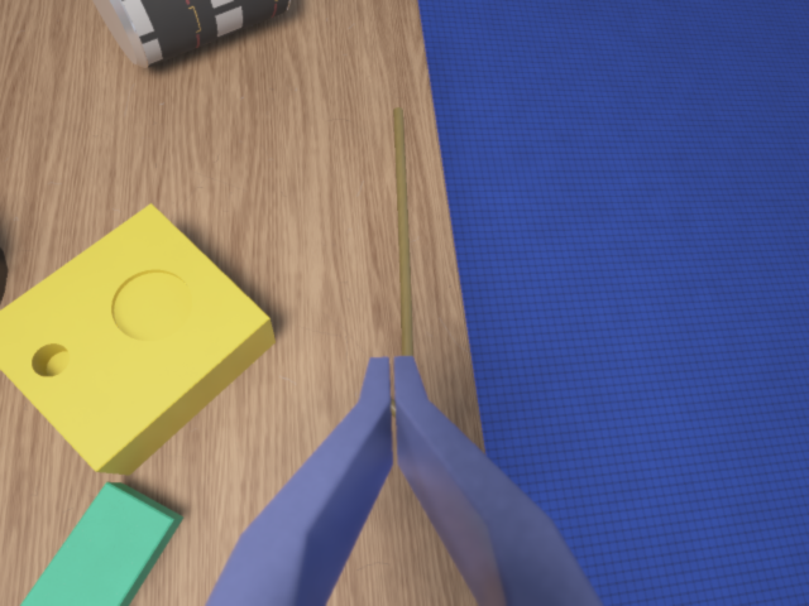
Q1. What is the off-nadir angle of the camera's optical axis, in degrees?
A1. 22

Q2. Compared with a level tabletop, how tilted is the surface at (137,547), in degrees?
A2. 0

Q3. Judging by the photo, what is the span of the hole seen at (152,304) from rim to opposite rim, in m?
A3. 0.04

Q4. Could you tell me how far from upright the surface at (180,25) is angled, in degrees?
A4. 7

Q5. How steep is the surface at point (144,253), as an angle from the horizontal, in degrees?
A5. 0

